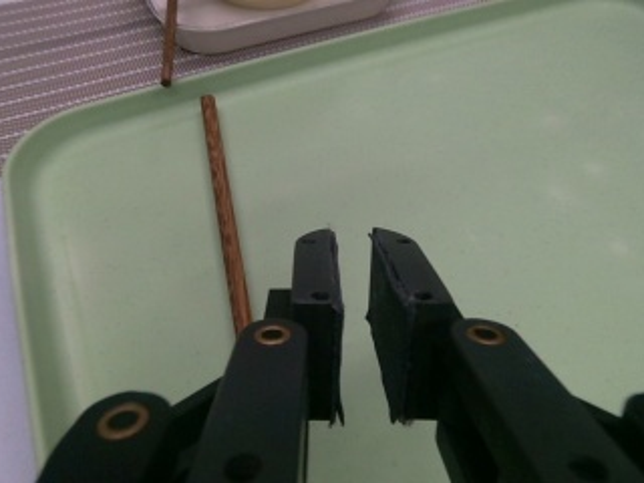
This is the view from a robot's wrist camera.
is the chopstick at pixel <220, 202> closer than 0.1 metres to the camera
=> no
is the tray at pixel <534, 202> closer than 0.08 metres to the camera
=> no
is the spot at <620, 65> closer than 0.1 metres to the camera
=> no
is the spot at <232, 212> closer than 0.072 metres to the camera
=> no
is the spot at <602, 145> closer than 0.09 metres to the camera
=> no
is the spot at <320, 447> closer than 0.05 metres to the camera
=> no
